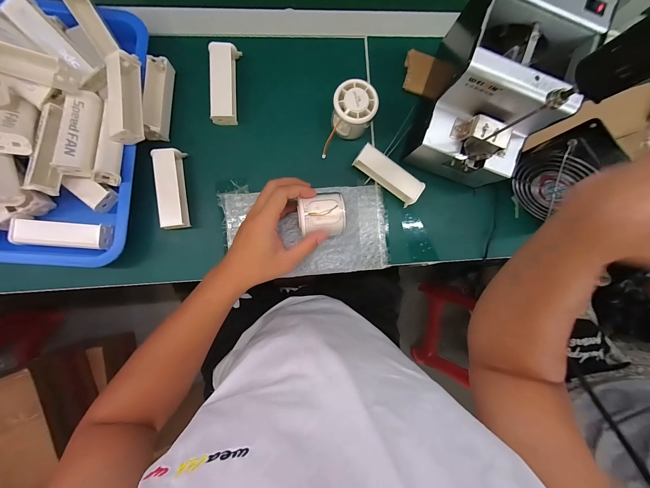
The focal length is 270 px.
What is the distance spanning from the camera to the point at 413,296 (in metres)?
1.247

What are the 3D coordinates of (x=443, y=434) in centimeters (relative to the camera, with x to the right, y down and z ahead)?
(9.8, 15.7, 22.6)

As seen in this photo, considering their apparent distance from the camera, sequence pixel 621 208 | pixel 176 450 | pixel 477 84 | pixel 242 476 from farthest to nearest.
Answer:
pixel 477 84 → pixel 176 450 → pixel 242 476 → pixel 621 208

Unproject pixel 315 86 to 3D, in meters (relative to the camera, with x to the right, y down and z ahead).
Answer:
(-0.014, -0.240, 0.417)

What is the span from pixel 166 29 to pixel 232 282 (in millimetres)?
357

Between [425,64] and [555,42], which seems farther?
[425,64]

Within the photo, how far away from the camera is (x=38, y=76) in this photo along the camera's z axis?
327mm

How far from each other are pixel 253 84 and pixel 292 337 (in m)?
0.360

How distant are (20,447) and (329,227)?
95.3 centimetres

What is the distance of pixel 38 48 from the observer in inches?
12.58

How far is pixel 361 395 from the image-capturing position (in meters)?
0.258

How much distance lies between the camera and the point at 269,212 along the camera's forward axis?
320 millimetres

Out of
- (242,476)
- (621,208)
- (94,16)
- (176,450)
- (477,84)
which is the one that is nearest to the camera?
(621,208)

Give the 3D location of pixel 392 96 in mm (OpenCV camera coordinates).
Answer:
(101, -222, 411)

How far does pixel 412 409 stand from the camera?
0.249m

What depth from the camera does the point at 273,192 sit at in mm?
319

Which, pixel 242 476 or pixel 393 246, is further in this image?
pixel 393 246

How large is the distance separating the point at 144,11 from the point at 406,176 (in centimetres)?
41.5

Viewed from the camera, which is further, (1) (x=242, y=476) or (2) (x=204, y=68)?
(2) (x=204, y=68)

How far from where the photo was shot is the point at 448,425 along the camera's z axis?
0.236m

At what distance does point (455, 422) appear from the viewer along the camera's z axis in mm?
242

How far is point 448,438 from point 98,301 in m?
1.504

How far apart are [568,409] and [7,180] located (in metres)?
0.642
